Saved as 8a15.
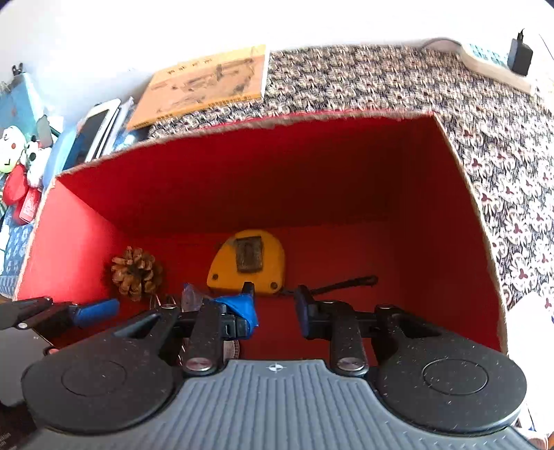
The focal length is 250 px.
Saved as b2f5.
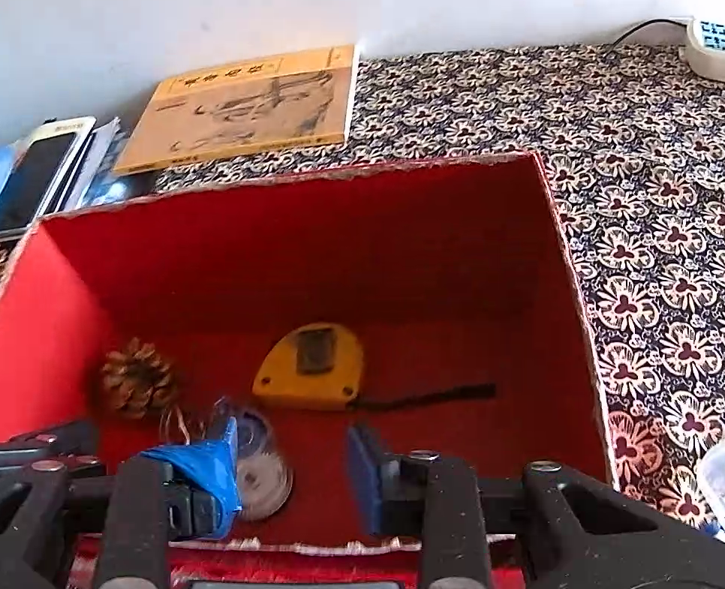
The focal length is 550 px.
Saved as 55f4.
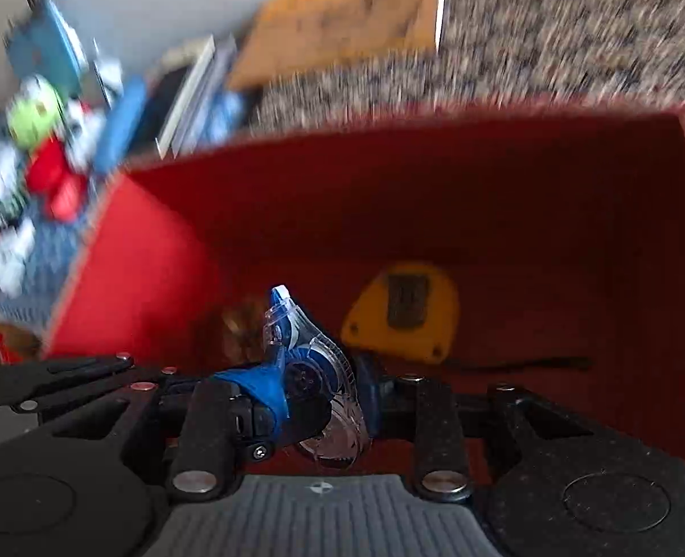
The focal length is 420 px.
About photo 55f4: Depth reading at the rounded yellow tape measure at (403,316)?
22.5 centimeters
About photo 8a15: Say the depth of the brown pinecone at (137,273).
20.7 centimeters
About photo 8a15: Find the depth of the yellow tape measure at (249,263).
20.2 centimeters
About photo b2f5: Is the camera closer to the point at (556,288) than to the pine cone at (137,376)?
yes
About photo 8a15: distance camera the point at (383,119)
11.8 centimeters
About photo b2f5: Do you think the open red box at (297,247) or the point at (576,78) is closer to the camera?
the open red box at (297,247)
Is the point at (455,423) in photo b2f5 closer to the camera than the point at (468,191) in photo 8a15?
no
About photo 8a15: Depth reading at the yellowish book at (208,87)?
36.2 centimeters
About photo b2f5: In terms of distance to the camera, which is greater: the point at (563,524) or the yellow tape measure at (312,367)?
the yellow tape measure at (312,367)
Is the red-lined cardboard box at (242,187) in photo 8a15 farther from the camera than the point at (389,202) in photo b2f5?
no
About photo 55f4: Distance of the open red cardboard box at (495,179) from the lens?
16.3 centimeters
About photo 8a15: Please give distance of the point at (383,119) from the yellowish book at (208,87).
33.9 centimeters
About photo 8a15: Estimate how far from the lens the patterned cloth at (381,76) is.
32.0 centimeters
